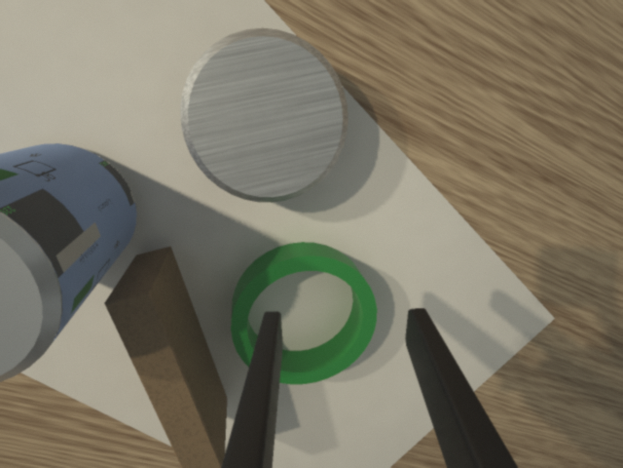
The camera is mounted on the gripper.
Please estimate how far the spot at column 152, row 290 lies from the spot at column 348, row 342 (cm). 13.9
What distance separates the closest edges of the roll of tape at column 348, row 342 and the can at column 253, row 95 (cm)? 3.8
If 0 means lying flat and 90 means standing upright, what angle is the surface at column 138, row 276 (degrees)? 90
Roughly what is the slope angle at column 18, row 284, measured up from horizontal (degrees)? 0
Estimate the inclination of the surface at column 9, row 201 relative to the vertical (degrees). 0
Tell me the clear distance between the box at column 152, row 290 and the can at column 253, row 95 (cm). 5.5
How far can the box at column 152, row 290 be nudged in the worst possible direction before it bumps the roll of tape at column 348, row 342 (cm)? 2.2
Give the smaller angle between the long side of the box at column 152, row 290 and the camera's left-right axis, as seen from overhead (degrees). 78
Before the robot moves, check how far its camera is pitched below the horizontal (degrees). 68
